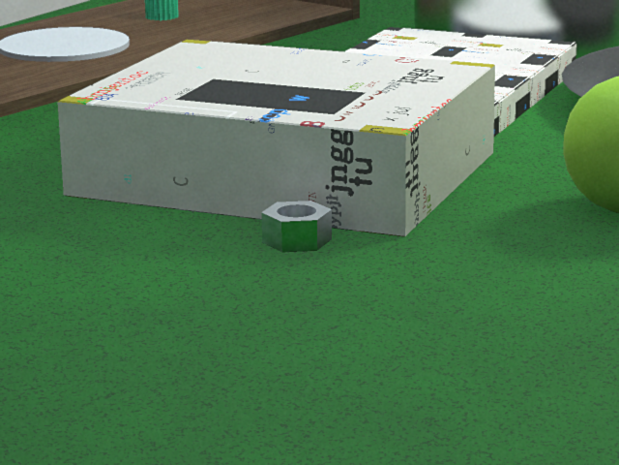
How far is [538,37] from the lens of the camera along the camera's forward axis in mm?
1256

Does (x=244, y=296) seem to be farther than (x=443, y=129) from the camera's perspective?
No

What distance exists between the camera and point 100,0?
150.7 cm

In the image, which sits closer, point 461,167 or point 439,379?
point 439,379

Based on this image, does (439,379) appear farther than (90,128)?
No

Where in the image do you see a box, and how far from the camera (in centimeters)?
(280,133), 90.9 centimeters

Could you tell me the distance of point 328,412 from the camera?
0.699 meters

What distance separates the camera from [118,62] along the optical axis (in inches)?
49.03

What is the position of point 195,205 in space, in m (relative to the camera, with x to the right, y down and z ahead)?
(-0.063, -0.015, 0.944)

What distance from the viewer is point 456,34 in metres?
1.262

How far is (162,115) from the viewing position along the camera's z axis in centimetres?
93.4

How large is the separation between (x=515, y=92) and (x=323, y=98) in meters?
0.200

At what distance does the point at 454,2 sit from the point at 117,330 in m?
0.575

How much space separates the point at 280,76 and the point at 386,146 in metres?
0.138

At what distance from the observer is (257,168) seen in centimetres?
92.1

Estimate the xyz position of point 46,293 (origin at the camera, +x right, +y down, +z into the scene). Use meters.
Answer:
(-0.129, 0.030, 0.831)

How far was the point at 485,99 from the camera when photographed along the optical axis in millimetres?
1013

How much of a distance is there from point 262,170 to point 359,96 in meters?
0.078

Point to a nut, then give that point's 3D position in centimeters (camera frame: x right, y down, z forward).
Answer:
(296, 226), at (-0.7, -0.3, 87.7)
